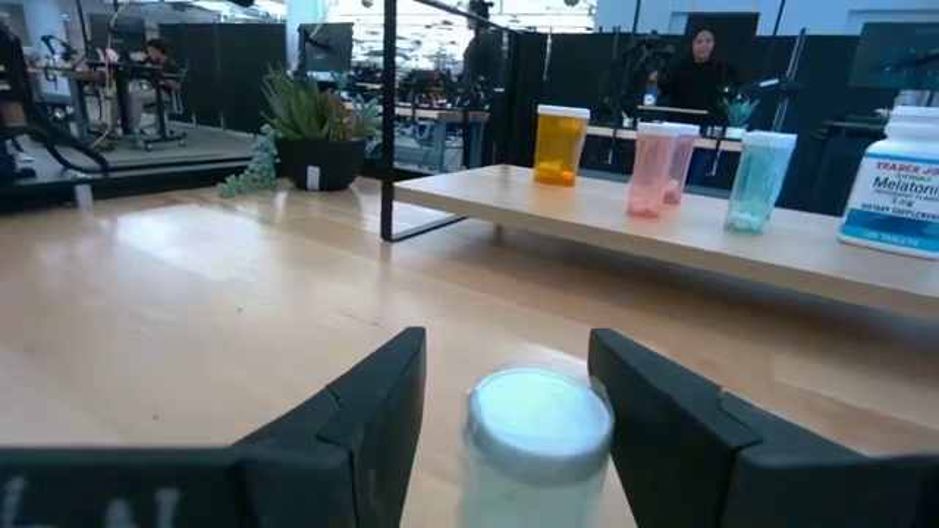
Horizontally, the white cap at column 552, row 110 is offset from the gripper to the right.
Seen from the hand camera, aiming at the white cap at column 552, row 110 calls for a shift up.
The white cap at column 552, row 110 lies ahead of the gripper tips, along the gripper axis, by 347 mm.
